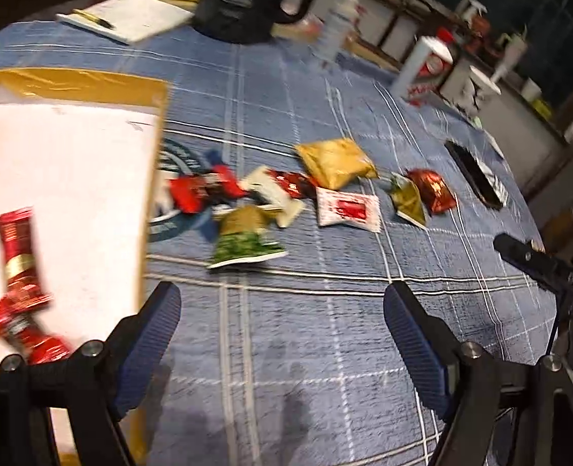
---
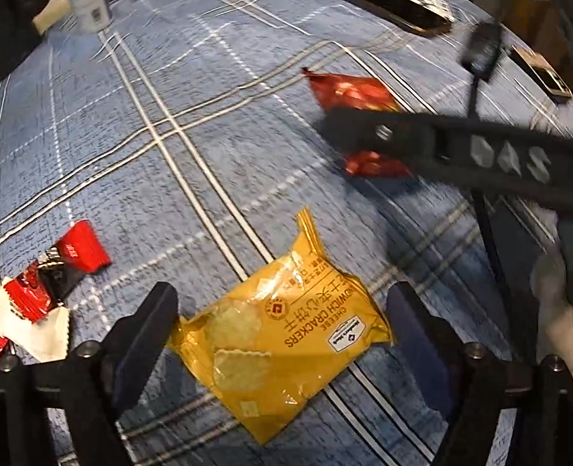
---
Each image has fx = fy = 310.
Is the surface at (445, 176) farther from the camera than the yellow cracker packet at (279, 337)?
No
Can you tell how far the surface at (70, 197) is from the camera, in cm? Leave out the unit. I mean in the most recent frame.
15.8
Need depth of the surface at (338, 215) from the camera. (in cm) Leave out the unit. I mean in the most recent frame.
15.6
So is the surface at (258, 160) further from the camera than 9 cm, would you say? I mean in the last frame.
Yes
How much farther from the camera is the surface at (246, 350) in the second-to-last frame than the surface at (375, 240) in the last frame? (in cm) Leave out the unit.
4.8
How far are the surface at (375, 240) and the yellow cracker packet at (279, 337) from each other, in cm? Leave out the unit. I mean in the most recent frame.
6.7
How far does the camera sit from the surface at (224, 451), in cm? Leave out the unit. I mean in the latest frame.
10.6
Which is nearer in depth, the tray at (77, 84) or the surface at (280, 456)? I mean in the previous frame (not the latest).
surface at (280, 456)
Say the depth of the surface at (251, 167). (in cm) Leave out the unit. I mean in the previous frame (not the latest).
29.7
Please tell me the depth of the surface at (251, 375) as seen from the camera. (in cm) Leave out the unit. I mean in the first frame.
19.0
